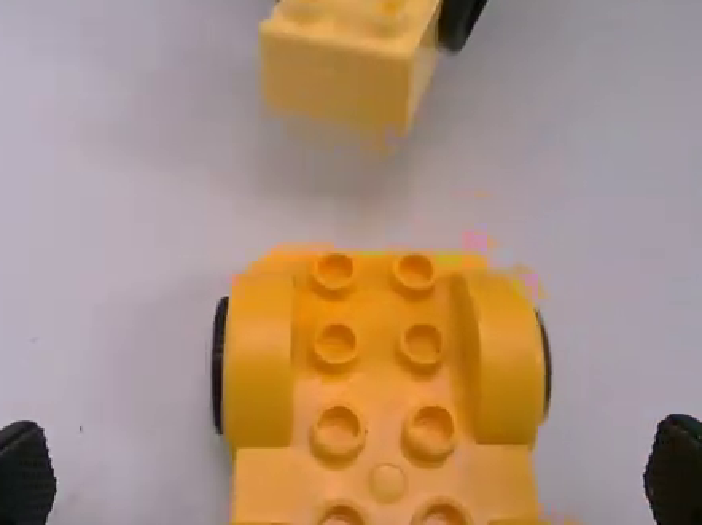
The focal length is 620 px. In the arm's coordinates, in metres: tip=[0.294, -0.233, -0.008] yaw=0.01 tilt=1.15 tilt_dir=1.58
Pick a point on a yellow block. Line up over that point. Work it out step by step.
Yellow block: pixel (351, 32)
Where the gripper would land: (351, 475)
Offset right in the image ≈ 0.000 m
Offset up in the image ≈ 0.076 m
Image right, in the arm's axes = (cos(yaw), sin(yaw)) = (cos(0.01), sin(0.01)) = (1.000, 0.010)
Image up, in the arm's axes = (-sin(yaw), cos(yaw)) = (-0.010, 1.000)
Move = offset right × image right + offset up × image up = 0.000 × (1.000, 0.010) + 0.076 × (-0.010, 1.000) = (-0.001, 0.076) m
New position = tip + move = (0.294, -0.233) + (-0.001, 0.076) = (0.293, -0.157) m
Distance to move = √((-0.001)² + 0.076²) = 0.076 m
Lined up before the move (within 0.02 m)? 0.076 ≥ 0.02, so no
